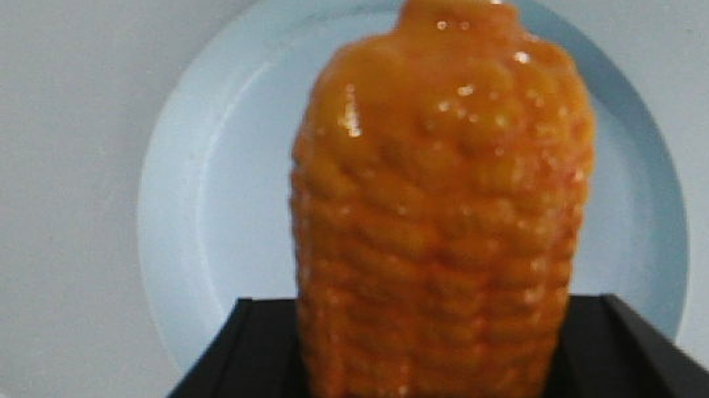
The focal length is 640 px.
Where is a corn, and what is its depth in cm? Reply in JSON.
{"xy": [441, 154], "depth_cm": 8.1}
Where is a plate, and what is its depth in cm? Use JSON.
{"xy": [214, 237], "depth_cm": 24.7}
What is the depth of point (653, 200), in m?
0.22
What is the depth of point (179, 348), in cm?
24.6
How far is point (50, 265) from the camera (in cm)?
26.2
